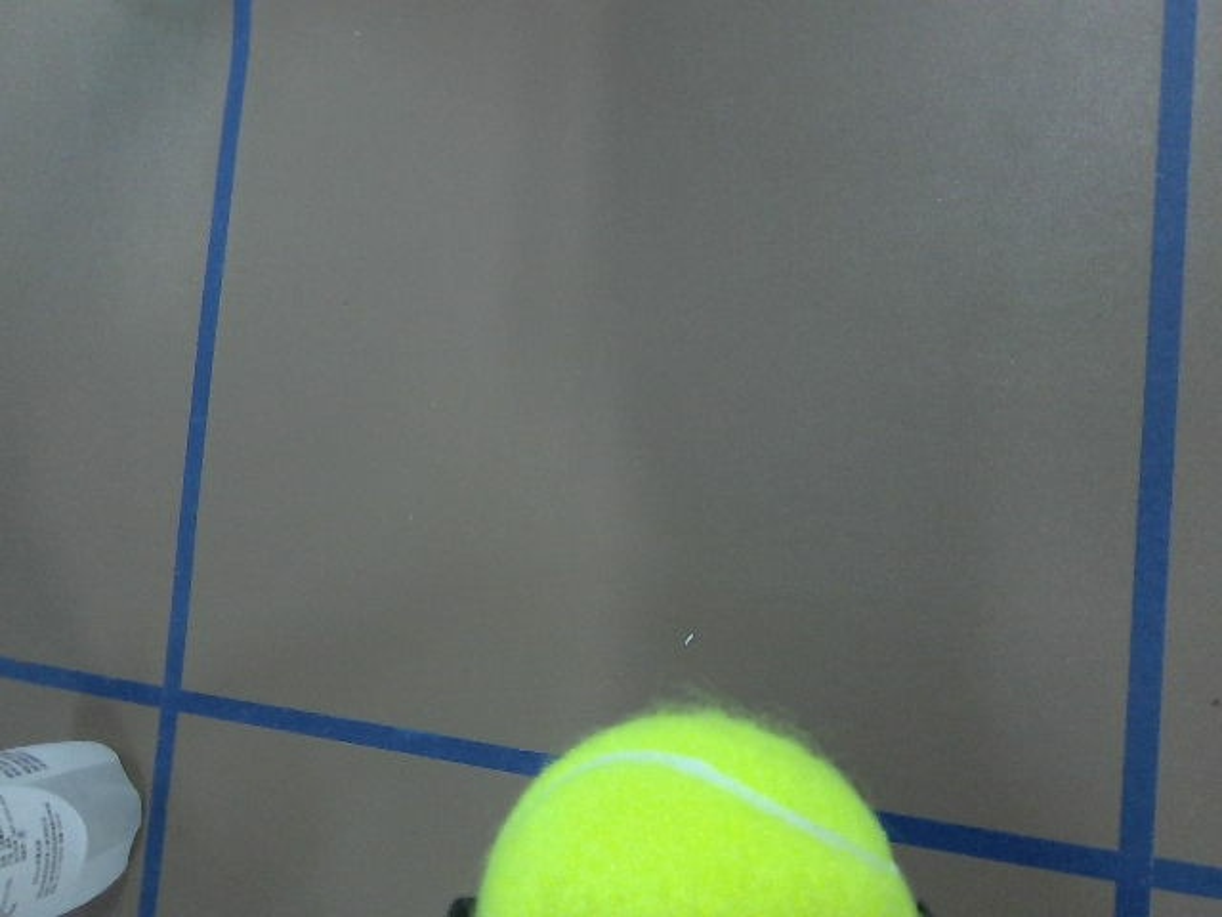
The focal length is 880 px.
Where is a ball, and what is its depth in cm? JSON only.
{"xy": [684, 812], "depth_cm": 12.4}
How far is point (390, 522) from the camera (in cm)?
38.2
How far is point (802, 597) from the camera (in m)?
0.329
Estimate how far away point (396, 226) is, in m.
0.394
